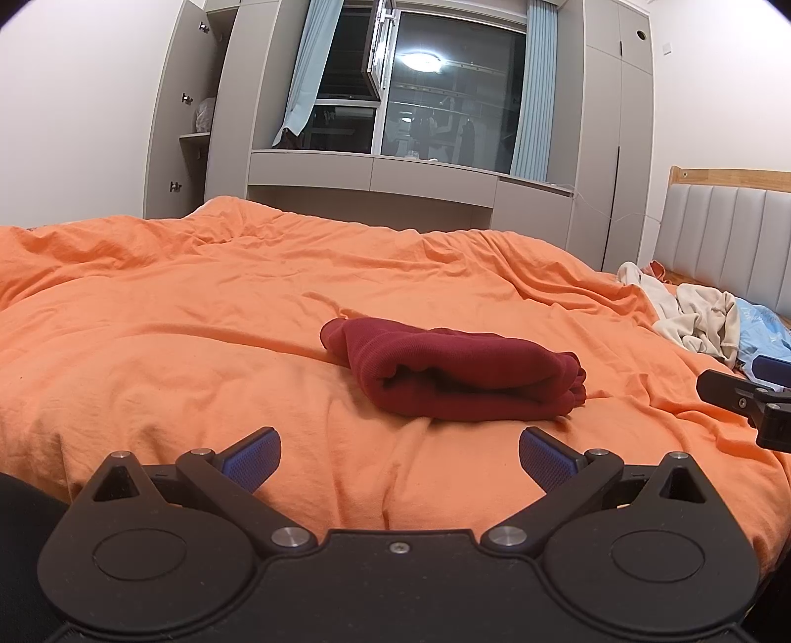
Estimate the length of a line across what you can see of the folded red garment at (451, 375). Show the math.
Actual size ≈ 6.8 cm
Opposite edges: (445, 421), (457, 330)
Size in pixels = √((457 − 445)² + (421 − 330)²) = 92 px
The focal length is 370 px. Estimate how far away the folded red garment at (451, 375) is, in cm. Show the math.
Distance = focal length × actual size / size in pixels = 370 × 6.8 / 92 = 27.3 cm
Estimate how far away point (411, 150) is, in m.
2.558
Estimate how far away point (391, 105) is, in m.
2.414
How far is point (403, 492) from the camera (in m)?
0.183
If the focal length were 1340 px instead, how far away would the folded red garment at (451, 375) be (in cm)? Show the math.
Distance = focal length × actual size / size in pixels = 1340 × 6.8 / 92 = 99.0 cm
